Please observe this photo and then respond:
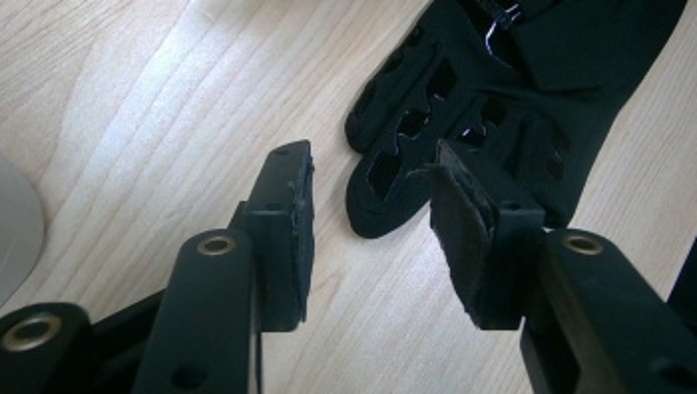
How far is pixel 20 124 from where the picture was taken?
0.159 metres

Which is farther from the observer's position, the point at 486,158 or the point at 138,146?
the point at 138,146

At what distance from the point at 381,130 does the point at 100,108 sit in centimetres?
10.9

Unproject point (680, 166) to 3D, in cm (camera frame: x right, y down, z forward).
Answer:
(15.9, -1.5, 20.6)

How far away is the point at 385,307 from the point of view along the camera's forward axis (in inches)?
6.65

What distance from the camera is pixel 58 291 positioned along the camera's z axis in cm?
15.0

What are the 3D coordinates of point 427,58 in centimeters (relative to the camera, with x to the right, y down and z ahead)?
(3.3, -5.8, 18.0)

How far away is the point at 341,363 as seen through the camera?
16.2cm

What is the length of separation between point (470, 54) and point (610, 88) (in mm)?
68

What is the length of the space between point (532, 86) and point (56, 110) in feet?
0.631

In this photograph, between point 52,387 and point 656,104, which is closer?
point 52,387

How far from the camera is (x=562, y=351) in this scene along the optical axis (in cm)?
7.4

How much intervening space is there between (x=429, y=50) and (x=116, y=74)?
127mm

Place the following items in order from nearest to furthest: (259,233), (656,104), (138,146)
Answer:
(259,233) → (138,146) → (656,104)

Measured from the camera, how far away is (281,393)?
0.157 meters

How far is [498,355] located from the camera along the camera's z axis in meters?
0.173

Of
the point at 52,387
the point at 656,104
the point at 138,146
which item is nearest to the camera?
the point at 52,387

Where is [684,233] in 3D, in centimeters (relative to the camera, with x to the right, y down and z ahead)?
(15.4, 1.7, 19.9)

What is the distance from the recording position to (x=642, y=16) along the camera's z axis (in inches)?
8.09

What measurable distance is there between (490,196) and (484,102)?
107 mm

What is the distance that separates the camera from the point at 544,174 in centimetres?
17.0
